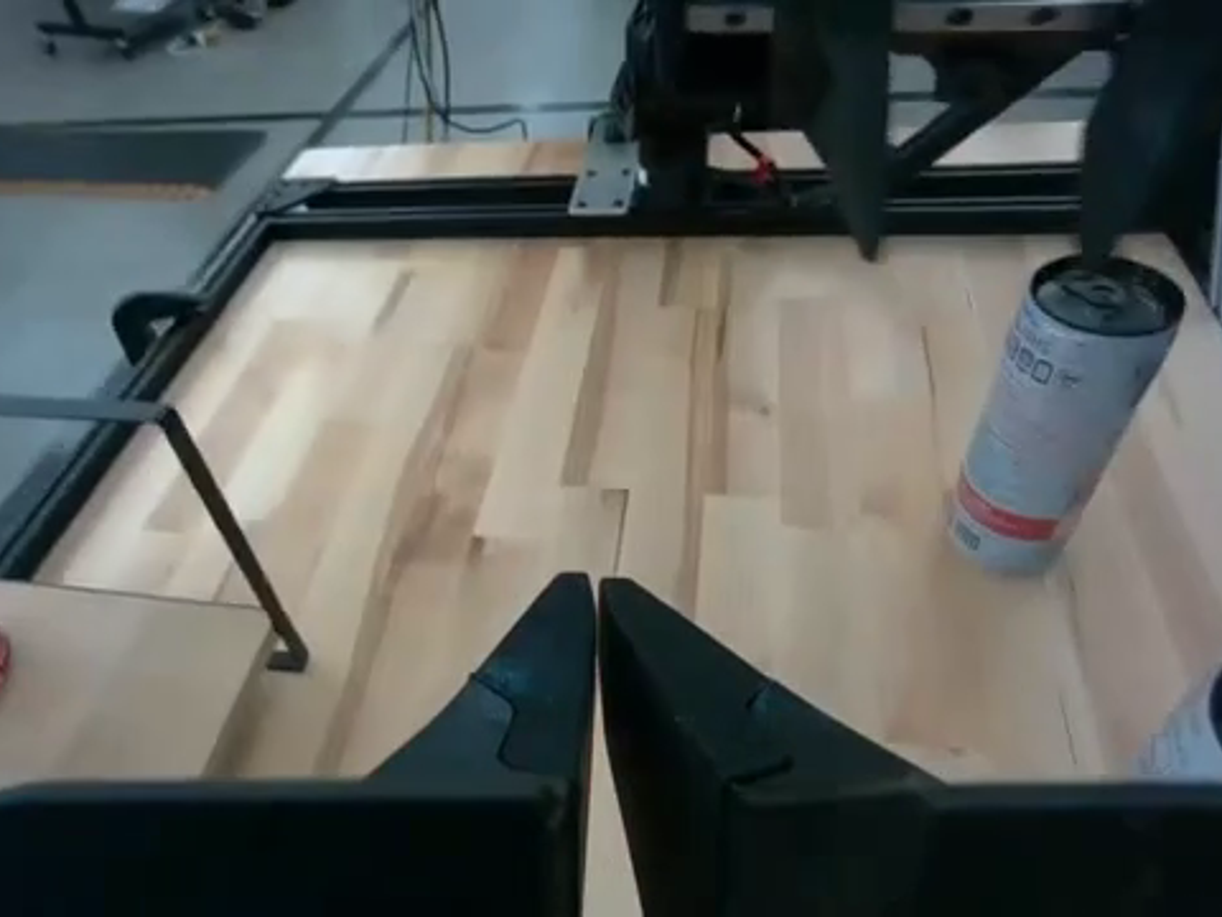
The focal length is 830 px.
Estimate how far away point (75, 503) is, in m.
0.545
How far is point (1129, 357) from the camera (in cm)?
31.9
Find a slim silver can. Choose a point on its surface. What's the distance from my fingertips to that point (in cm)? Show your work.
Where the fingertips would meet: pixel (595, 610), depth ≈ 11.0 cm
Slim silver can: pixel (1098, 322), depth ≈ 32.2 cm
Ahead = object depth − fingertip depth = 32.2 − 11.0 = 21.2 cm
Right of the fingertips ≈ 21.8 cm
Down from the fingertips ≈ -7.6 cm
Total distance = √(ahead² + right² + down²) = √(21.2² + 21.8² + (-7.6)²) = 31.3 cm
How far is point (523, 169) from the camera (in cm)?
77.7
